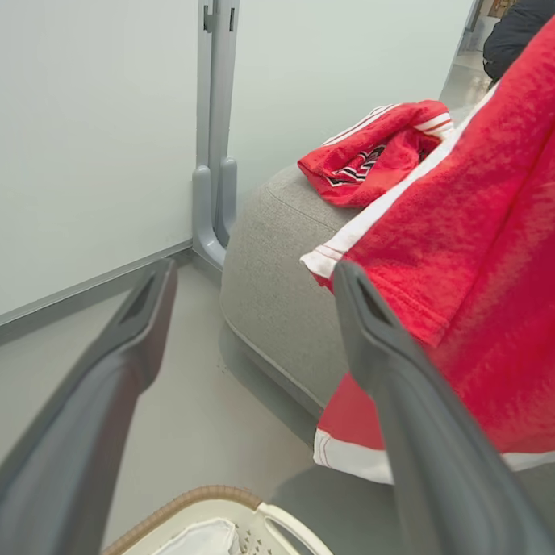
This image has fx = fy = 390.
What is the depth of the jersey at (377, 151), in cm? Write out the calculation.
Real size ≈ 16.3 cm
Opposite edges: (317, 193), (445, 106)
Size in the image = √((445 − 317)² + (193 − 106)²) = 155 px
Distance = focal length × real size / size in the image = 390 × 16.3 / 155 = 41.0 cm
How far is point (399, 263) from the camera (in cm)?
24.1
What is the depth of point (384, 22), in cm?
88.0
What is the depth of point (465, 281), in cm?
23.1
